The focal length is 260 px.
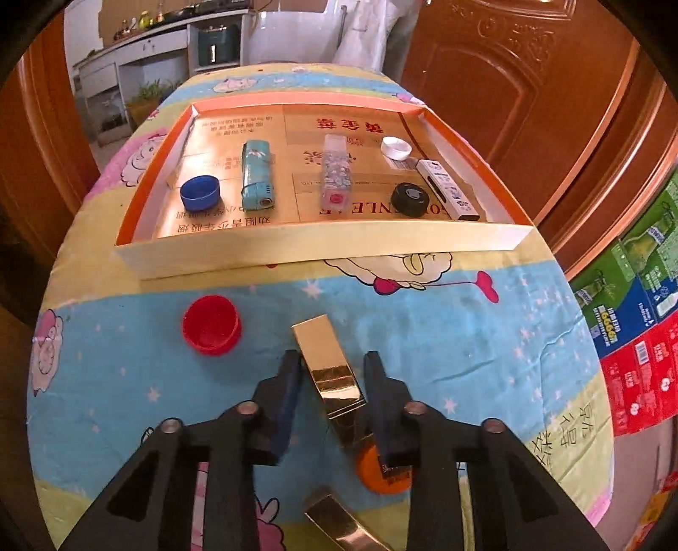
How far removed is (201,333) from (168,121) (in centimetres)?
33.4

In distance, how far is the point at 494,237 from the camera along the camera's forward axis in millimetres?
170

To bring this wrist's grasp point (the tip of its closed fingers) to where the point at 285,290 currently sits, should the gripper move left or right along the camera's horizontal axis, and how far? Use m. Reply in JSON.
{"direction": "left", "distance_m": 0.027}

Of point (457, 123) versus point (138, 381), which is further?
point (457, 123)

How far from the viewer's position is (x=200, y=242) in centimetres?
12.0

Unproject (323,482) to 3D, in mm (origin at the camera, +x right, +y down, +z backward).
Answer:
(-5, 89, -97)

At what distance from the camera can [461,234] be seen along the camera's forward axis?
6.28 inches

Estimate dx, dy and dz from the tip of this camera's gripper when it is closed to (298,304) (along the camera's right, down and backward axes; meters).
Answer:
(-0.019, -0.027, -0.010)

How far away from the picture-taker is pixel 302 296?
143mm

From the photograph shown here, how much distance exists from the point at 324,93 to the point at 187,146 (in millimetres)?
167

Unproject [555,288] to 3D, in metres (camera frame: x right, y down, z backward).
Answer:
(0.213, -0.001, -0.185)

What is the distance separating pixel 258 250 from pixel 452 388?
0.430ft

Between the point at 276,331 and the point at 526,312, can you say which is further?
the point at 526,312

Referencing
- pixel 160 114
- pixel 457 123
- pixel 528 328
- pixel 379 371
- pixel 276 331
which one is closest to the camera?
pixel 379 371

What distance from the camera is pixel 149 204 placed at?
0.471 feet

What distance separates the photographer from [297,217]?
0.17m

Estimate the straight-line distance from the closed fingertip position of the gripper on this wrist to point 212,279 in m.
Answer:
0.08

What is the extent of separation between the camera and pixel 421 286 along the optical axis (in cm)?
15.8

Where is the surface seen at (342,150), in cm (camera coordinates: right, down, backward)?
(0.6, -11.2, -18.8)

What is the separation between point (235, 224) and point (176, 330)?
7.9cm

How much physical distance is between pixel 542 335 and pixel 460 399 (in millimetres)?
101

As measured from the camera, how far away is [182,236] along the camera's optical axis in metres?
0.11

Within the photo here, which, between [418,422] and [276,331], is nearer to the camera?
[418,422]

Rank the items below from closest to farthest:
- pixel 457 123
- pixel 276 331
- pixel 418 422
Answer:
pixel 418 422
pixel 276 331
pixel 457 123

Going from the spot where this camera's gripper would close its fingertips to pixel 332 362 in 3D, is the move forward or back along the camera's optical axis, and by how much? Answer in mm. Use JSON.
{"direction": "back", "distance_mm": 19}

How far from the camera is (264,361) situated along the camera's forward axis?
0.402 ft

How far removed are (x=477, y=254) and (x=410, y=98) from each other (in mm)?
398
